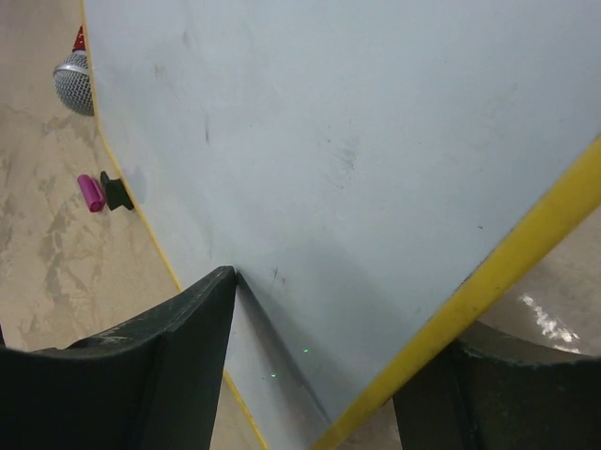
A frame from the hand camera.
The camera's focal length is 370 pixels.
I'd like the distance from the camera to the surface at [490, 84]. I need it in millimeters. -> Close to 58 millimeters.
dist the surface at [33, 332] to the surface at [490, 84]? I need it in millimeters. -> roughly 396 millimeters
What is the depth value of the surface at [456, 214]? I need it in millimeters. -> Close to 65 millimeters.
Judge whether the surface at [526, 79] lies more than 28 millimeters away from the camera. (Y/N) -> Y
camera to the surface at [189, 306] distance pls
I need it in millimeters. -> I'd say 101 millimeters.
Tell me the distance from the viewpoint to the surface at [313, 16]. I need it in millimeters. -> The camera is 81 millimeters from the surface at [313, 16].
